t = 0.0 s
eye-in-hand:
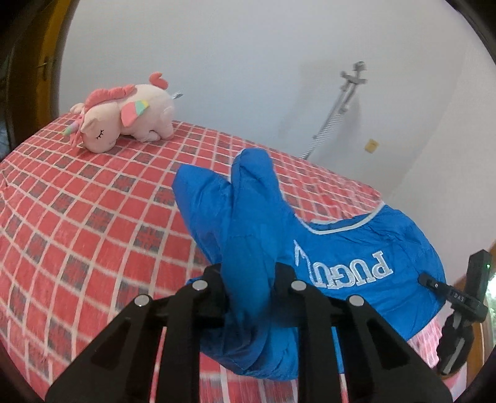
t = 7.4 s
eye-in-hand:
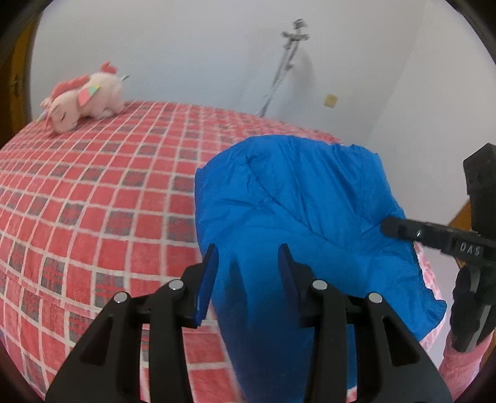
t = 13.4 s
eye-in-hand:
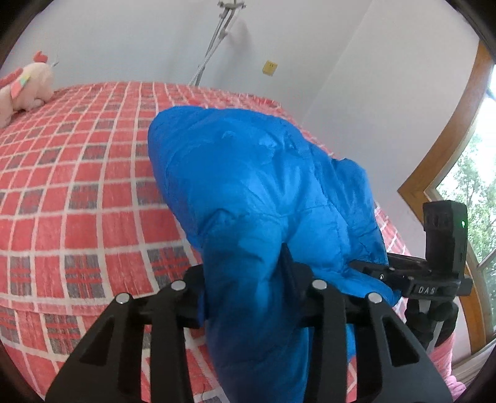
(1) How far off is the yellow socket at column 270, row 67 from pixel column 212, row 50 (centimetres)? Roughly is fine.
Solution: 50
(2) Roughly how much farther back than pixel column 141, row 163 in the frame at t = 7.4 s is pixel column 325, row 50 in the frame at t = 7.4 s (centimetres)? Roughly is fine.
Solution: 50
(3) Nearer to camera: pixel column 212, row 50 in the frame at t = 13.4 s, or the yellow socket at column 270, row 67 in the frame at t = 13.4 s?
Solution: pixel column 212, row 50 in the frame at t = 13.4 s
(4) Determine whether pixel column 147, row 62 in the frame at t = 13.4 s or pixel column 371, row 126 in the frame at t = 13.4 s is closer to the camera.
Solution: pixel column 147, row 62 in the frame at t = 13.4 s
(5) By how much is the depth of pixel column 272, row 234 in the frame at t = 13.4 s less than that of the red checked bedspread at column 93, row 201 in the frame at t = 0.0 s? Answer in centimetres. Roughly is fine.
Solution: 15
